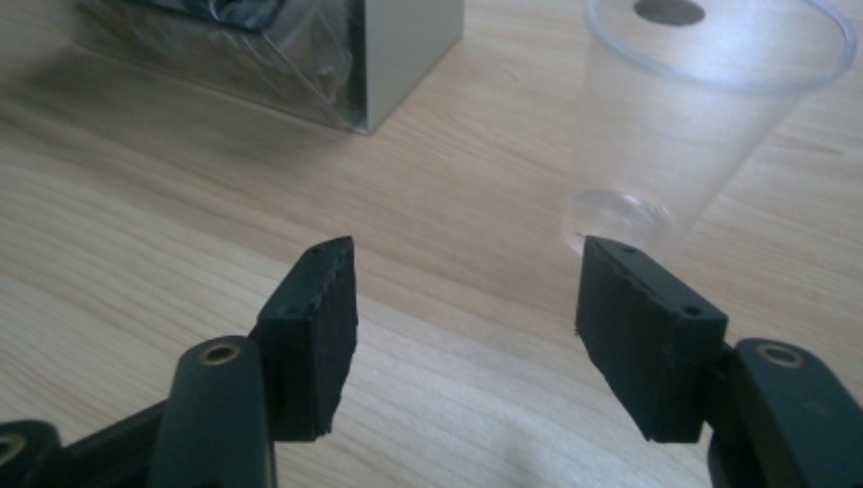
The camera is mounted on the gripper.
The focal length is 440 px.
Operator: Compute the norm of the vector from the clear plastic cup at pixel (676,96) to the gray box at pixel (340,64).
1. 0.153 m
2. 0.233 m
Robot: 1
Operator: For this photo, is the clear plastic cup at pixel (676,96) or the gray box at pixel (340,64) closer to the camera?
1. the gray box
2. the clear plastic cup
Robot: 2
